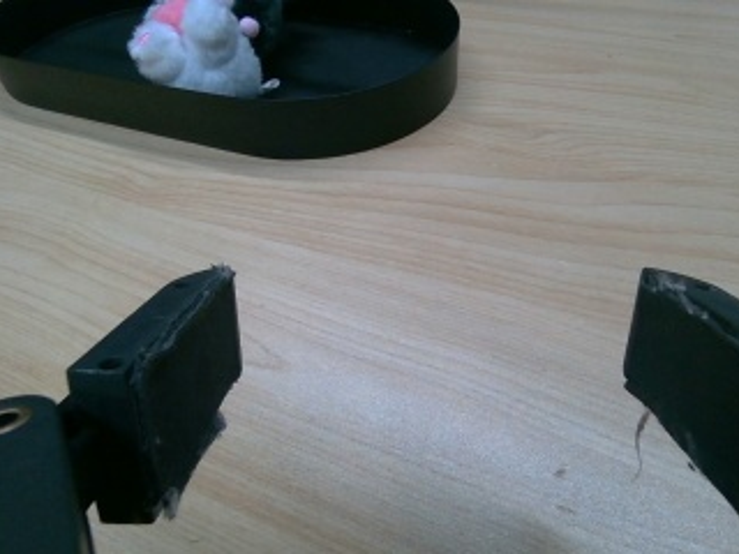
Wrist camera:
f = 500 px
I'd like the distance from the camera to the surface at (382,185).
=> 0.216 metres
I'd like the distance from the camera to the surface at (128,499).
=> 0.069 metres
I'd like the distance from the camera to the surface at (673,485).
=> 0.122 metres
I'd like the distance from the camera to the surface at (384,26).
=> 0.323 metres
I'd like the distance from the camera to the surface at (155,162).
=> 0.242 metres
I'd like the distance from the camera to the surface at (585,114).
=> 0.244 metres
